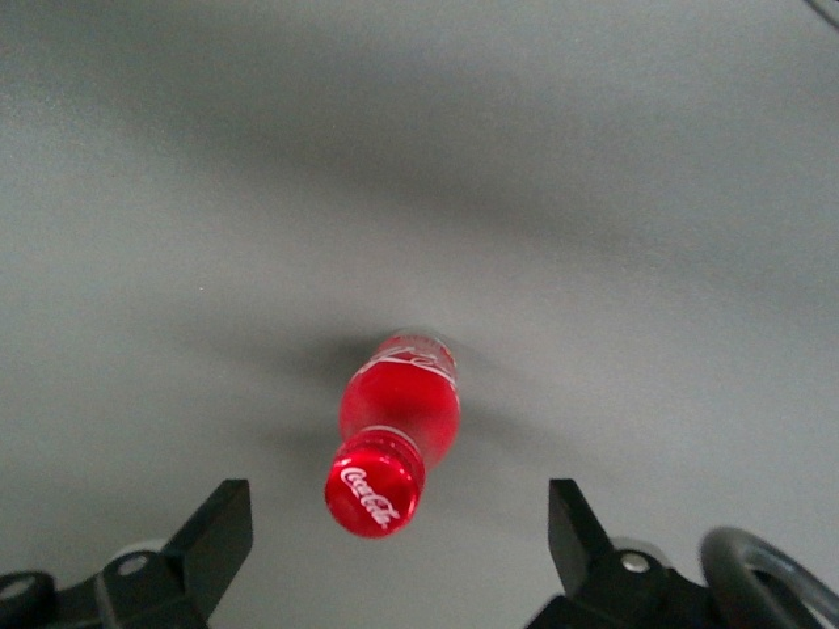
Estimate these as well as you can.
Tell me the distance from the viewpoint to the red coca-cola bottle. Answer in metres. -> About 0.176 m.
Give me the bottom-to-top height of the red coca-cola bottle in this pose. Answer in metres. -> About 0.185 m.
